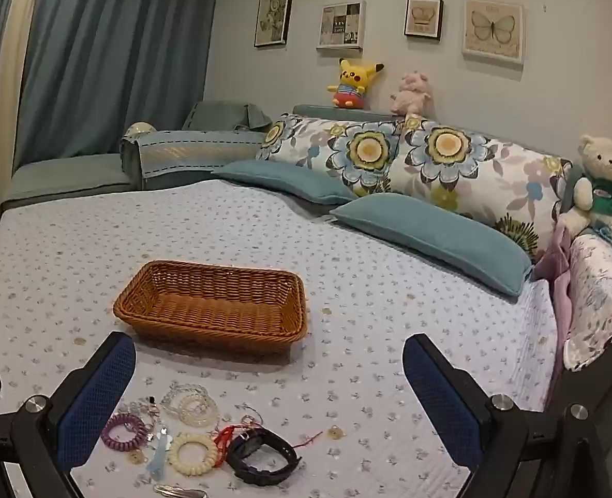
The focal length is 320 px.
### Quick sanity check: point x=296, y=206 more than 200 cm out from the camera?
No

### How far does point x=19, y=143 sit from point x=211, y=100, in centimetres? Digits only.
158.5

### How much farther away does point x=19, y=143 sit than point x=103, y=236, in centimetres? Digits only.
65.8

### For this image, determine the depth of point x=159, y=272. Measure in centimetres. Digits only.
54.6

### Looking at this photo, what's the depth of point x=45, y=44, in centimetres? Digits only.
126.9

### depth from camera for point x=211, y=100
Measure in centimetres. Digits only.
236.0

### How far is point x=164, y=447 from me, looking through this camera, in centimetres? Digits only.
27.2

